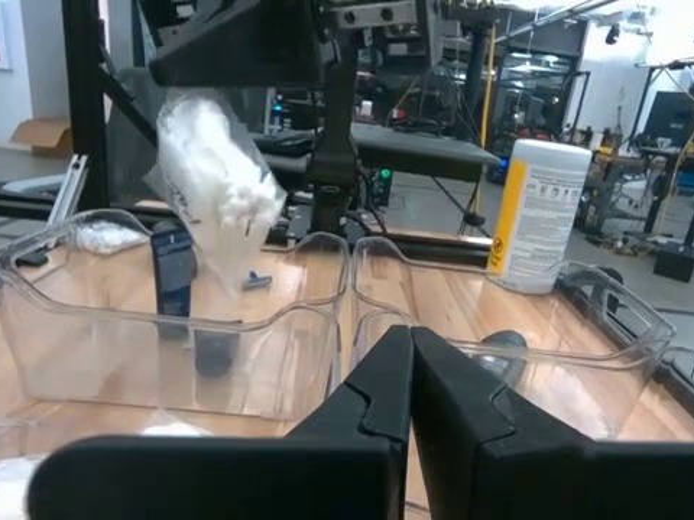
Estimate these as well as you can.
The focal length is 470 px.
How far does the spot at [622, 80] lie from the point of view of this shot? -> About 182.6 inches
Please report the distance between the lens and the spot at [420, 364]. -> About 3.4 inches
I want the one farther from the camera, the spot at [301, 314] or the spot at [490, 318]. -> The spot at [490, 318]
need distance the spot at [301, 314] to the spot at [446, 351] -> About 9.5 inches
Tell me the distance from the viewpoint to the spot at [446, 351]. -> About 3.4 inches
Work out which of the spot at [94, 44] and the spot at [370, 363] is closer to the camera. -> The spot at [370, 363]
